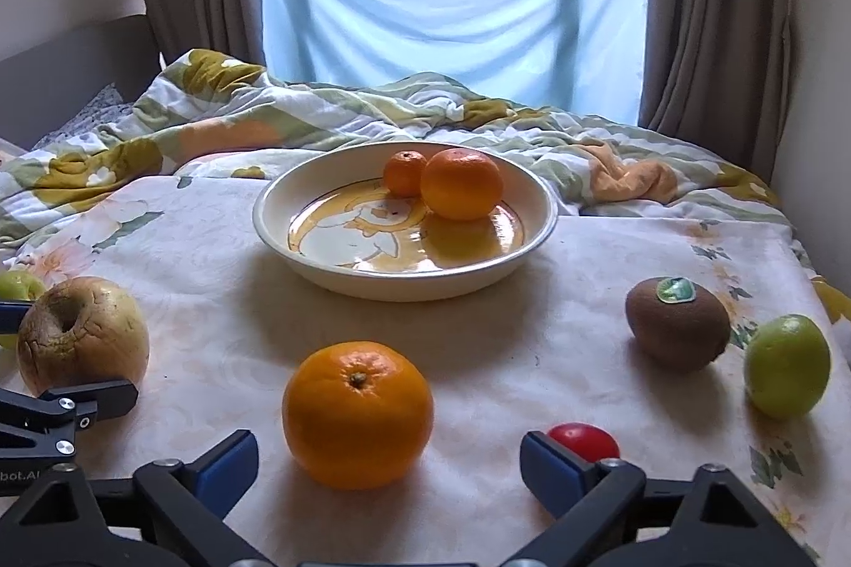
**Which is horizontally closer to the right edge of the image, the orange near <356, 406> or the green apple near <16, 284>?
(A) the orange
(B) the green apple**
A

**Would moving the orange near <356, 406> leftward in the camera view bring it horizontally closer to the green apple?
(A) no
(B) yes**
B

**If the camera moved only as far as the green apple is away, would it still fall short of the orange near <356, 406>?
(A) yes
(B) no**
B

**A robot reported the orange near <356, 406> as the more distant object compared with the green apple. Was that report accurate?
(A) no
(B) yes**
A

